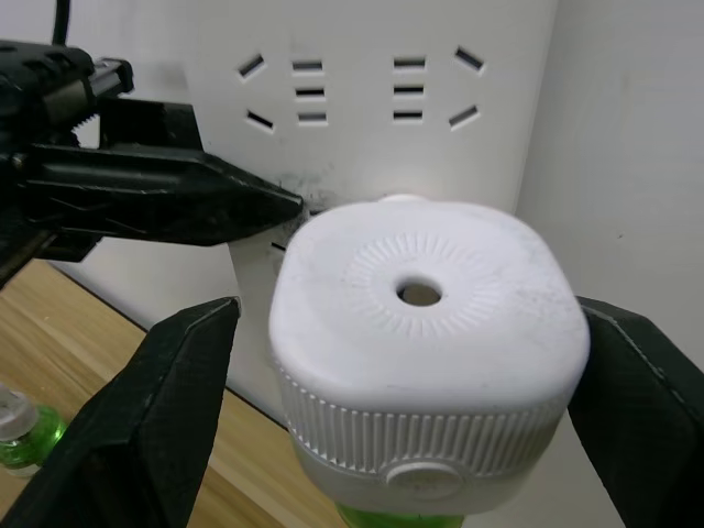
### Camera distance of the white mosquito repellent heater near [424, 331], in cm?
7.2 centimetres

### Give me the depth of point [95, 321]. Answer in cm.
38.6 centimetres

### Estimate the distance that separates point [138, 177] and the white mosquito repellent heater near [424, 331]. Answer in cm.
8.8 centimetres

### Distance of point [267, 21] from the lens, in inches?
3.9 inches

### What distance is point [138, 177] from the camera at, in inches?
4.5 inches

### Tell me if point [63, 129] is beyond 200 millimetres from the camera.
No

